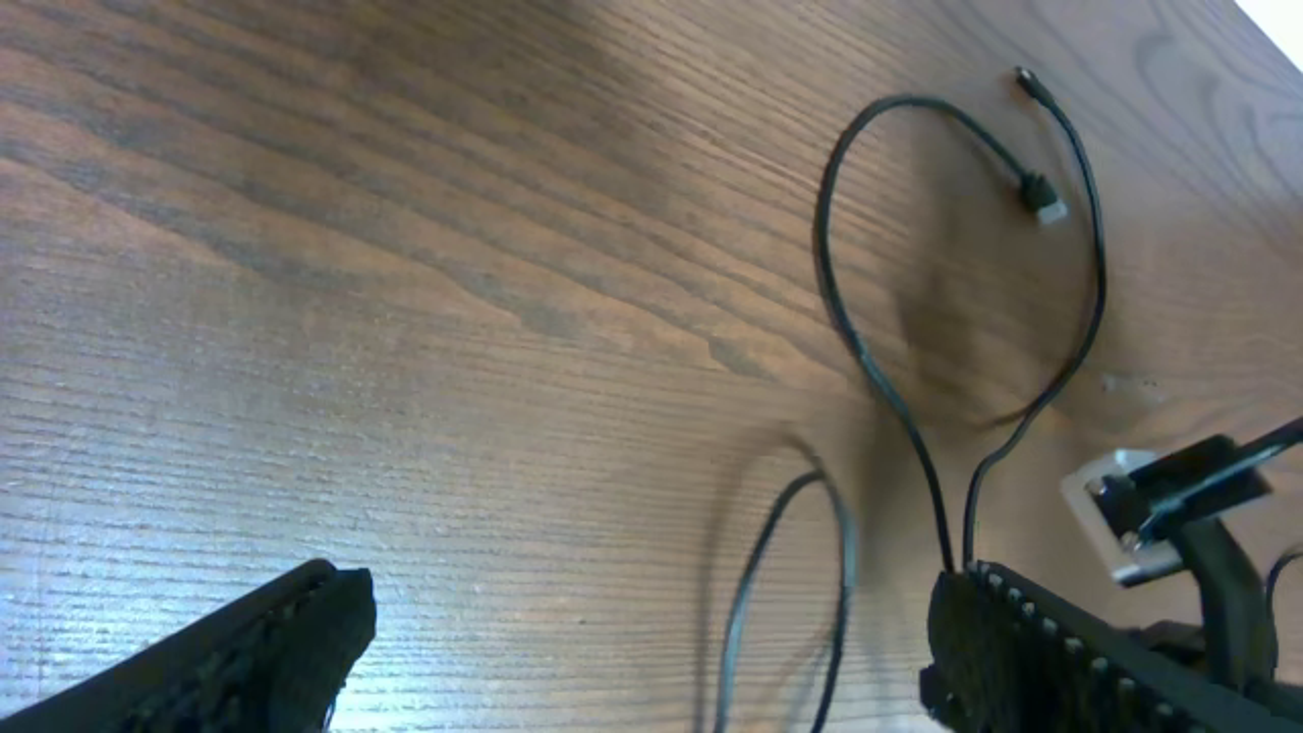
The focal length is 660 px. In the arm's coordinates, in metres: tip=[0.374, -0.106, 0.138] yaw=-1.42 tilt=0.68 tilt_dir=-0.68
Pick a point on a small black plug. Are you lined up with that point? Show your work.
Small black plug: at (1043, 198)
Going straight down, the gripper lands at: (427, 457)
Gap right in the image ≈ 0.336 m
Gap up in the image ≈ 0.127 m
Image right, in the arm's axes = (cos(yaw), sin(yaw)) = (cos(-1.42), sin(-1.42)) = (0.150, -0.989)
Image up, in the arm's axes = (-sin(yaw), cos(yaw)) = (0.989, 0.150)
Move = gap right * image right + gap up * image up = 0.336 * (0.150, -0.989) + 0.127 * (0.989, 0.150) = (0.176, -0.313) m
New position = tip + move = (0.374, -0.106) + (0.176, -0.313) = (0.550, -0.419) m
Distance to move = sqrt(0.176^2 + (-0.313)^2) = 0.359 m
Lined up (within 0.02 m)? 0.359 >= 0.02, so no
